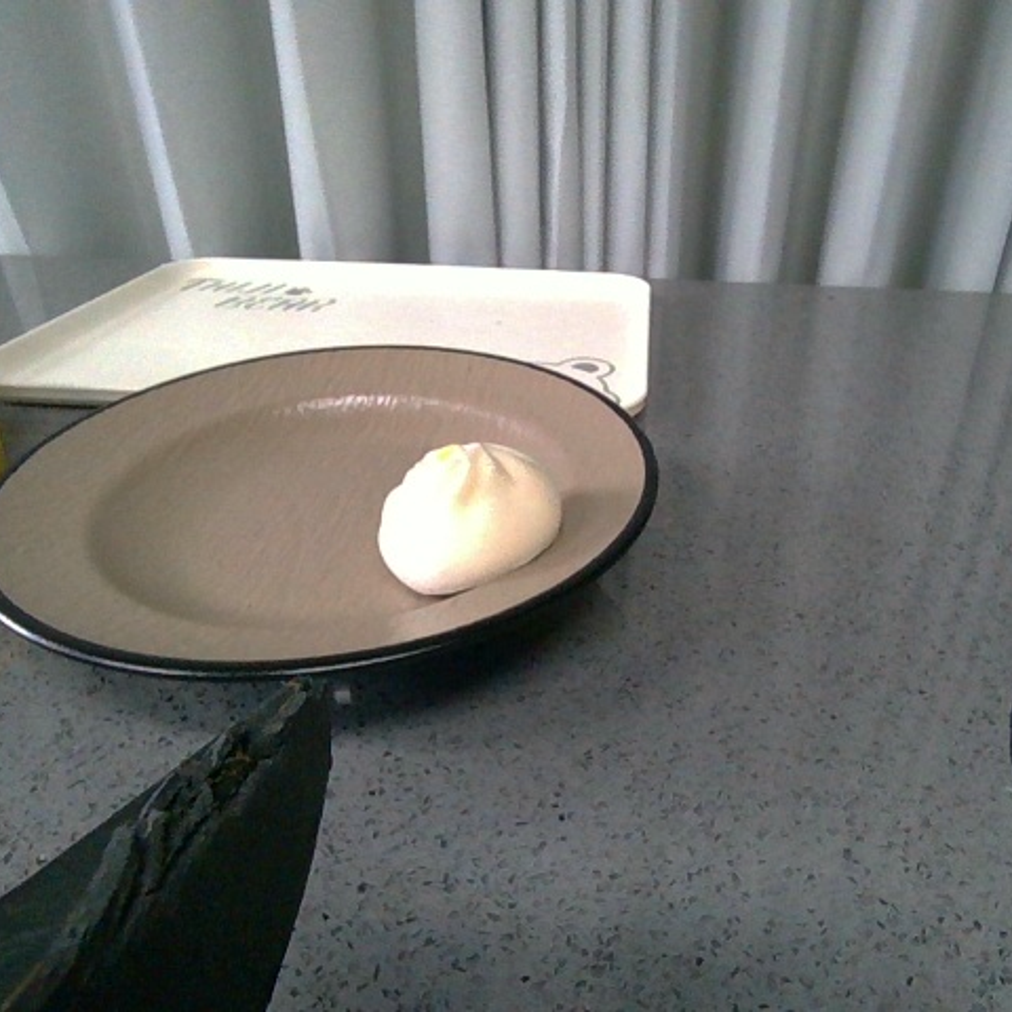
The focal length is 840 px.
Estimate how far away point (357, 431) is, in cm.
36.6
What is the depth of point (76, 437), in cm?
30.8
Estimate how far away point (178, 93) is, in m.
0.66
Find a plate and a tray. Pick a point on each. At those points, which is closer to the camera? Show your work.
Plate: pixel (188, 536), depth ≈ 30.0 cm
Tray: pixel (188, 317), depth ≈ 59.5 cm
Comparison: 30.0 < 59.5
Closer to the camera: plate
